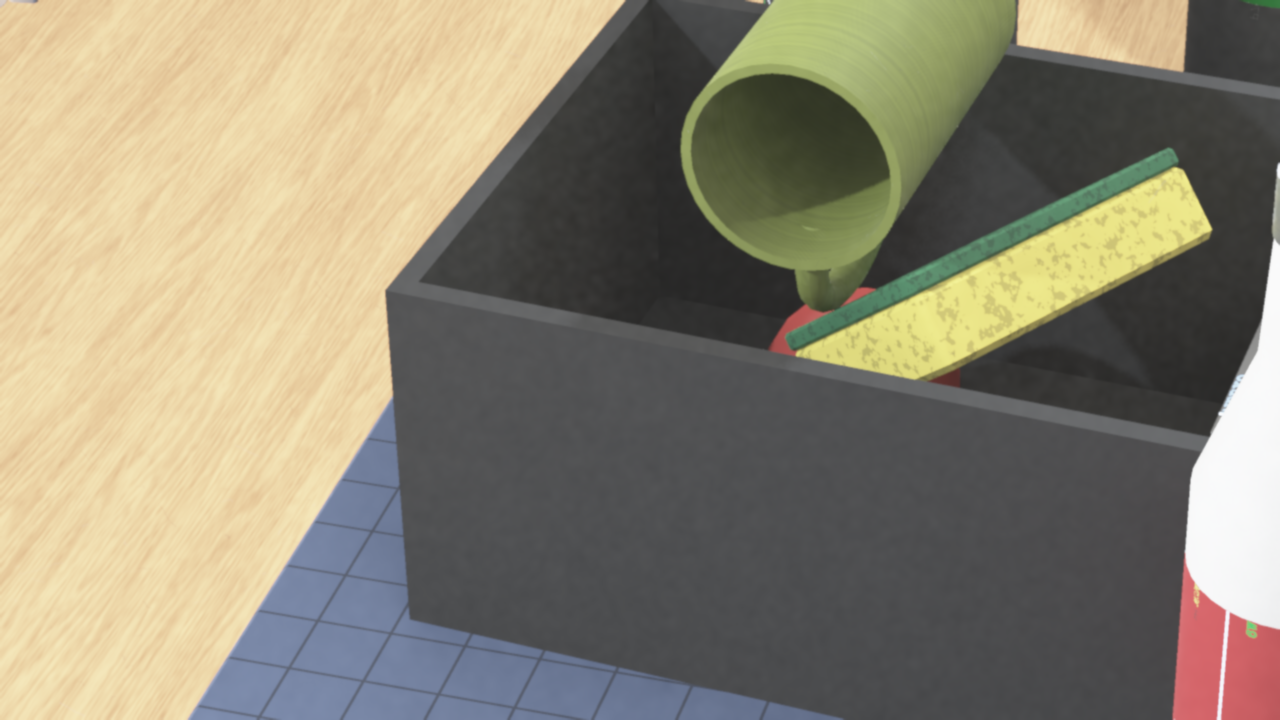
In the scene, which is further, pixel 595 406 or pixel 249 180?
pixel 249 180

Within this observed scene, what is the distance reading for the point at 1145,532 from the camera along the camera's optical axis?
3.220 ft

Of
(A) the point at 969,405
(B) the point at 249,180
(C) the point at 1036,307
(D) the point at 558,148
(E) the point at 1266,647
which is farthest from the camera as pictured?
(B) the point at 249,180

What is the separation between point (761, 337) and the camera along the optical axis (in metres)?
1.224

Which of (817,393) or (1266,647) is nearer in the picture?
(1266,647)

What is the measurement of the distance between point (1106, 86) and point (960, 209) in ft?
0.237

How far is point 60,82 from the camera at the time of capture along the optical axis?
10.279ft

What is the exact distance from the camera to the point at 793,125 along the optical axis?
1088mm

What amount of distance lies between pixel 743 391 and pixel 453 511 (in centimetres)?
11.3

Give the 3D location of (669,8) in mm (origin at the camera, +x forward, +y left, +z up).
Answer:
(1183, -10, 116)

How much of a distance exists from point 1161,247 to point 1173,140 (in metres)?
0.070

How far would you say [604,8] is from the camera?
3222 mm

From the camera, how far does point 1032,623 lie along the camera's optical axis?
1013mm

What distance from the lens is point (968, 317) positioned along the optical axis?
1038 millimetres

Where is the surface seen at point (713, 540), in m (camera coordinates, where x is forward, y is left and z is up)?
(1.041, -0.021, -0.052)

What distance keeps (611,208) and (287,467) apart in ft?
4.870

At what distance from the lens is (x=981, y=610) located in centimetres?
101.8
